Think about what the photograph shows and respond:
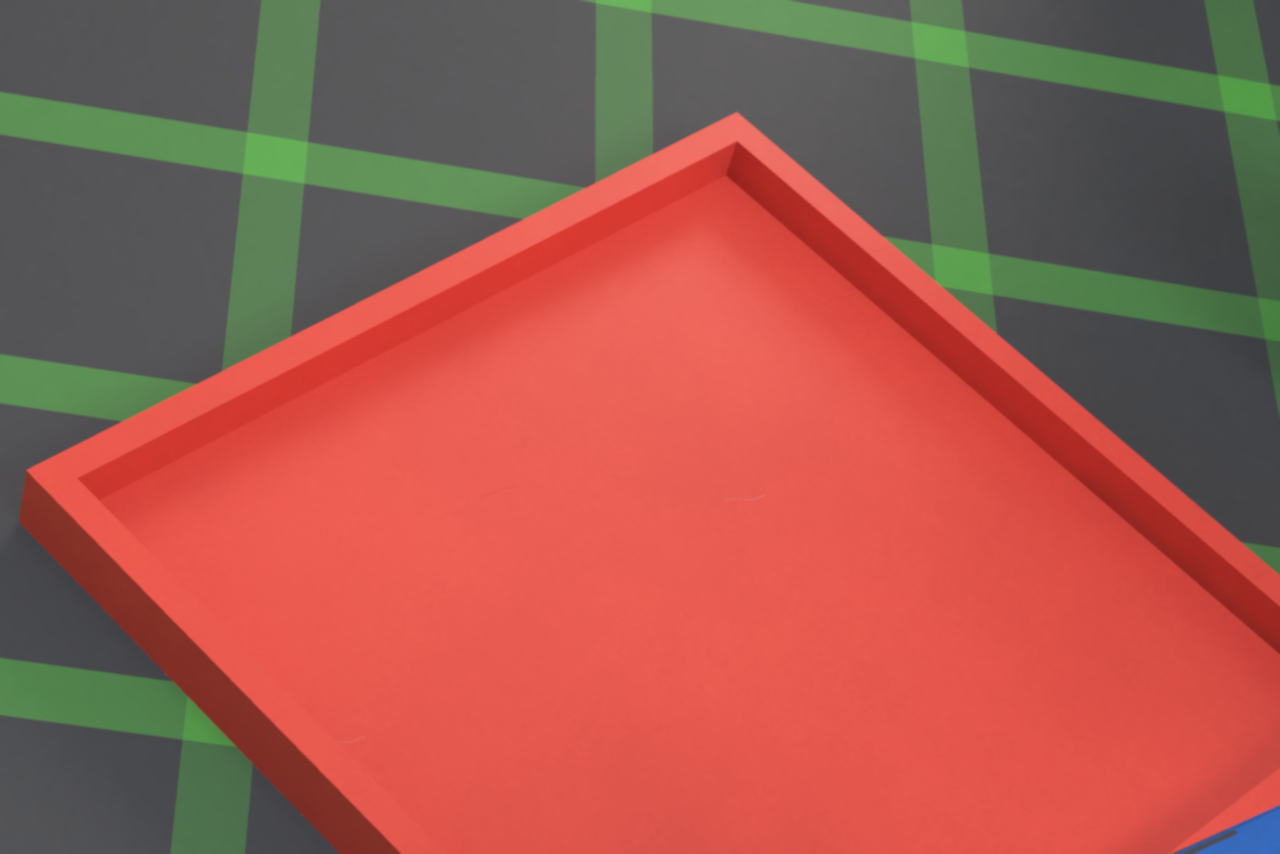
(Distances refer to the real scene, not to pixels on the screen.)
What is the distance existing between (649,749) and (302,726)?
1.87 inches

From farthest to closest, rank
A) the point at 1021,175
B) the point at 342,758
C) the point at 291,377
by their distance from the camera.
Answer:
the point at 1021,175, the point at 291,377, the point at 342,758

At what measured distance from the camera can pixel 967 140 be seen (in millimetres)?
563

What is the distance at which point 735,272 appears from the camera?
525 millimetres

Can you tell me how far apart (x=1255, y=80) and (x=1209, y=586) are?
0.122m

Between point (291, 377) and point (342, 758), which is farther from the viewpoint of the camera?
point (291, 377)

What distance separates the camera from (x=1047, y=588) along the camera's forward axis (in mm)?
495

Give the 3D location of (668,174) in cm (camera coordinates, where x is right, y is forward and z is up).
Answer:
(0.4, 52.5, 3.8)

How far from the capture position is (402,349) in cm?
49.8

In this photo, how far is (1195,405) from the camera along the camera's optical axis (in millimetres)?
532

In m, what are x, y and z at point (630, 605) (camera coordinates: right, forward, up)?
(-0.001, 0.475, -0.024)

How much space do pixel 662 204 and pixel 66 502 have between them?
0.116 meters

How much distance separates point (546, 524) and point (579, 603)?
1.4cm

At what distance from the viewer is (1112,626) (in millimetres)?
493

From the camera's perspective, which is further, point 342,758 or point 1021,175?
point 1021,175

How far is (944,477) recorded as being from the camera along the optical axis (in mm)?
505

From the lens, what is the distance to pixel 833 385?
51.3cm

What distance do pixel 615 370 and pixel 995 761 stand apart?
8.1cm

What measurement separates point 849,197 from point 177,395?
0.407 feet

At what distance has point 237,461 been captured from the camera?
1.565 feet

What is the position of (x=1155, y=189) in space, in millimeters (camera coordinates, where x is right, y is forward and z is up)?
(82, 565, 38)

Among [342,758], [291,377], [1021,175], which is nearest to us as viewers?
[342,758]

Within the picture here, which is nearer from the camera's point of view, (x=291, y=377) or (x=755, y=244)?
(x=291, y=377)
